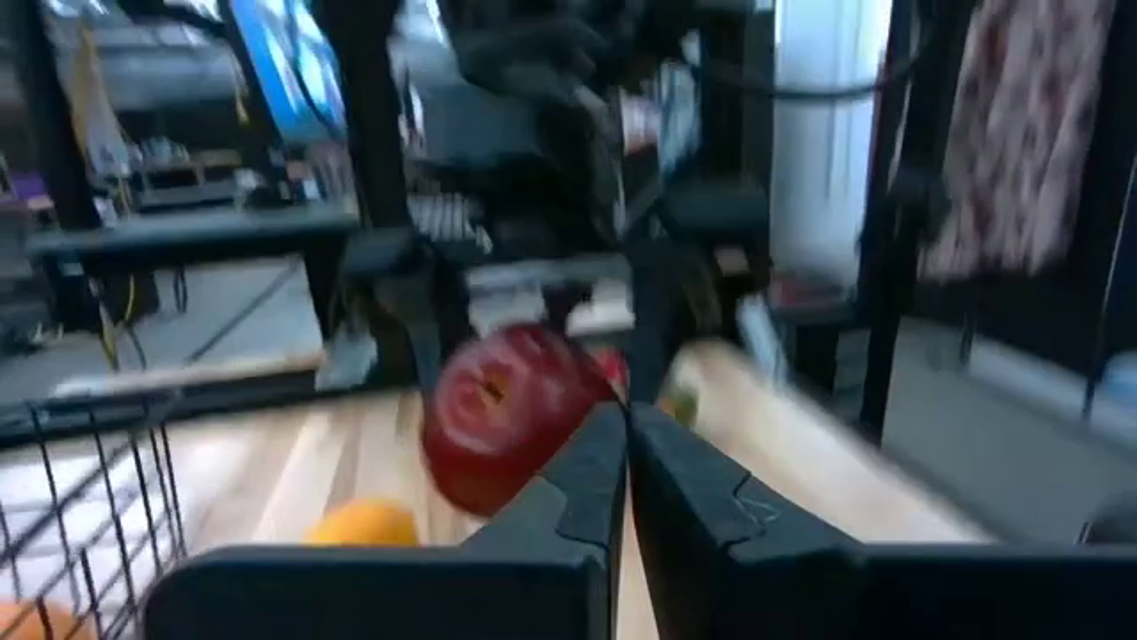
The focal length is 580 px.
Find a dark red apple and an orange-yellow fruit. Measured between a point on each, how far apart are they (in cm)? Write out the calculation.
Dark red apple: at (523, 384), depth: about 19.8 cm
Orange-yellow fruit: at (368, 523), depth: about 31.9 cm
Difference across the image: about 13.2 cm
Depth difference = 31.9 - 19.8 = 12.1 cm
Distance = sqrt(difference across the image^2 + depth difference^2) = sqrt(13.2^2 + 12.1^2) = 17.9 cm
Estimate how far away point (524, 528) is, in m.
0.061
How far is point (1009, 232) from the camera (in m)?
2.328
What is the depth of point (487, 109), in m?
0.207
